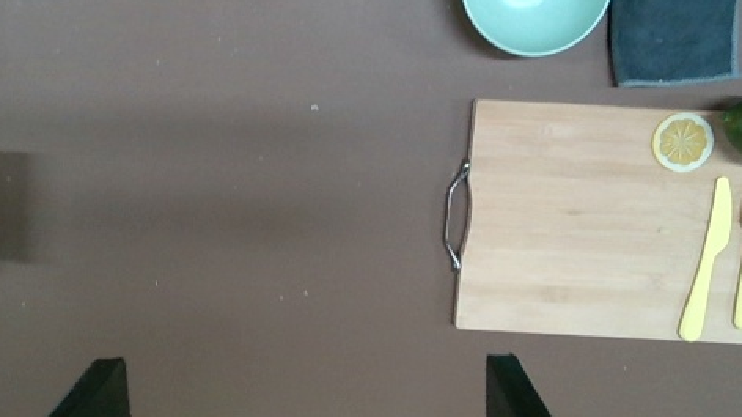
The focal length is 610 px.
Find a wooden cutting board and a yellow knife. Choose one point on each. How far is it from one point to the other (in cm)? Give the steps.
Wooden cutting board: at (585, 236), depth ≈ 60.7 cm
Yellow knife: at (720, 216), depth ≈ 60.0 cm
Offset in the image plane ≈ 13.4 cm
Depth offset = 60.7 - 60.0 = 0.7 cm
Straight-line distance = sqrt(offset in the image plane^2 + depth offset^2) = sqrt(13.4^2 + 0.7^2) = 13.4 cm
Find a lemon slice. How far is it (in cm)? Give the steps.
Position in the image: (683, 137)
Opposite edges: (683, 112), (683, 172)
Size in the image = 172 - 112 = 60 px
Real size ≈ 5.9 cm
Depth = focal length * real size / size in the image = 610 * 5.9 / 60 = 60.0 cm
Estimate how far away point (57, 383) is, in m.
0.65
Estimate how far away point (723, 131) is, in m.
0.58
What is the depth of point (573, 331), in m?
0.62
